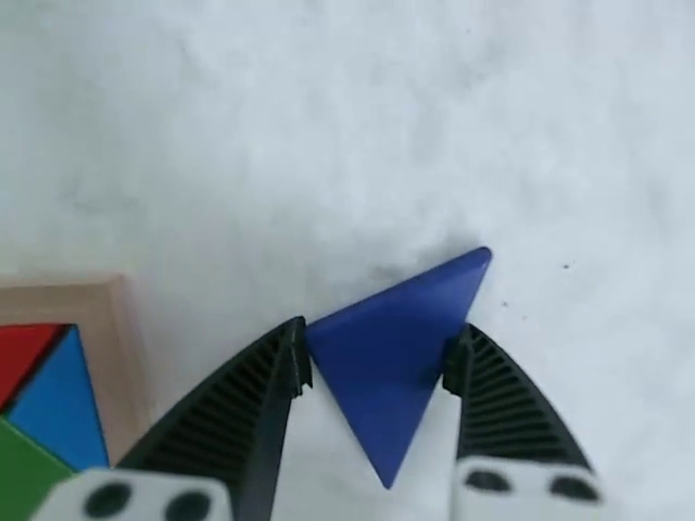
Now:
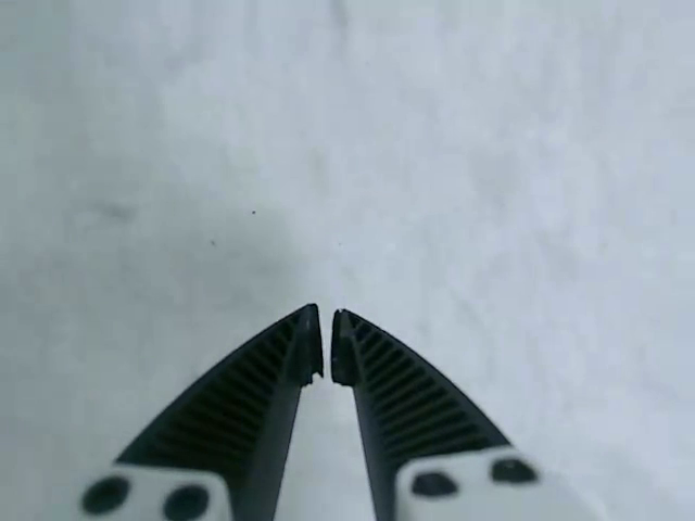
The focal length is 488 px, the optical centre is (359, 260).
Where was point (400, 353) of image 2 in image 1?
on the gripper
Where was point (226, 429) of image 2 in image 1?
on the gripper
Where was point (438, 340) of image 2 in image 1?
out of view
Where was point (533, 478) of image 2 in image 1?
on the gripper
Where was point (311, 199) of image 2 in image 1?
[630, 238]
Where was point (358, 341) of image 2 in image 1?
on the gripper
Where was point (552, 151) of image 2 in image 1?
out of view
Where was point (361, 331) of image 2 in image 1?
on the gripper
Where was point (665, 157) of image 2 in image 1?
out of view
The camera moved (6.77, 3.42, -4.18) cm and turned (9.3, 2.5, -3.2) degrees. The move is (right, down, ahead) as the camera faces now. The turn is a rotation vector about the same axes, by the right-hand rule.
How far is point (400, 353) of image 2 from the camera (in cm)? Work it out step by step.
Same point in image 1: it moves with the camera, so can't triangulate
Depth by eye ≈ 11.0 cm
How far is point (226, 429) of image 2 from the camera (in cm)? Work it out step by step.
Same point in image 1: it moves with the camera, so can't triangulate
Depth by eye ≈ 8.8 cm
